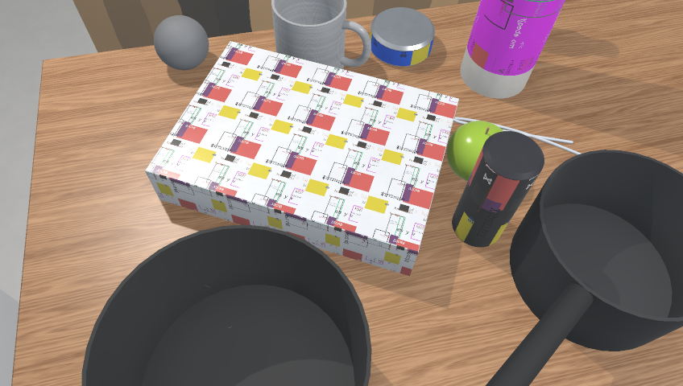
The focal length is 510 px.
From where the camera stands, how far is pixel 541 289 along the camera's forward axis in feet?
1.535

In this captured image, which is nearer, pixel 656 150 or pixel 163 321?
pixel 163 321

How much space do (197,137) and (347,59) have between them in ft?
0.727

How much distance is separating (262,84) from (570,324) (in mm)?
394

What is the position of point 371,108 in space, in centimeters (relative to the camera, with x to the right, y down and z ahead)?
(3.3, -9.4, 56.3)

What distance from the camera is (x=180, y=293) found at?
0.458 m

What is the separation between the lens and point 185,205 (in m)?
0.547

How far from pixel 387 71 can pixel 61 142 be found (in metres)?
0.407

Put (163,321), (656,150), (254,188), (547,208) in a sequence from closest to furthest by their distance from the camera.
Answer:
(163,321) < (254,188) < (547,208) < (656,150)

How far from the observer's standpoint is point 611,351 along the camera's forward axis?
481 mm

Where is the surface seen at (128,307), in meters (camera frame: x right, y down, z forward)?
(-0.167, 0.090, 0.400)

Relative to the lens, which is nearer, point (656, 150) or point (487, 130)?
point (487, 130)

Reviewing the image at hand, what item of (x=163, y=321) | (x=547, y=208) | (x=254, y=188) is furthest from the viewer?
(x=547, y=208)

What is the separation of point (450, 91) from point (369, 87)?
0.441 feet

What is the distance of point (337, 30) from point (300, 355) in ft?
1.190

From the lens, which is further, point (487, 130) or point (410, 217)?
point (487, 130)

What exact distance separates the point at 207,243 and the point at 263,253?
51 mm

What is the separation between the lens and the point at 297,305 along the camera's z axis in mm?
493

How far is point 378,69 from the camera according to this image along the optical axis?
675 mm

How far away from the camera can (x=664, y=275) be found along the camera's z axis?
1.714 feet

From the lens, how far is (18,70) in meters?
1.783

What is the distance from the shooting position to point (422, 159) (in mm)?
527

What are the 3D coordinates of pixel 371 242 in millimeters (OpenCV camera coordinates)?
(29, 47, 483)
